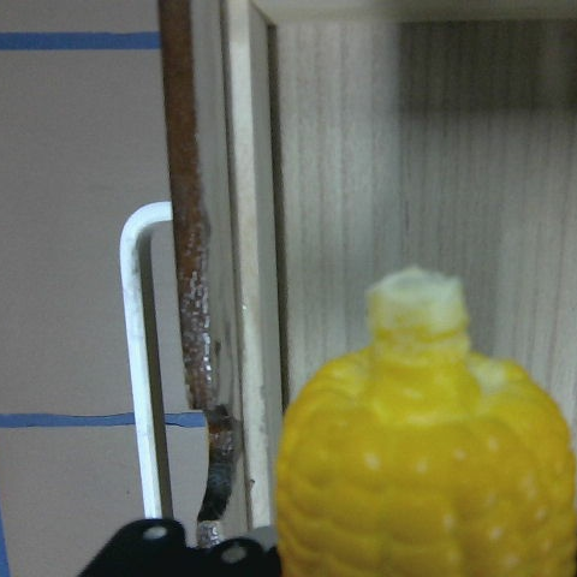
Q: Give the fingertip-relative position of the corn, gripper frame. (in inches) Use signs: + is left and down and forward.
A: 0, -1, -2
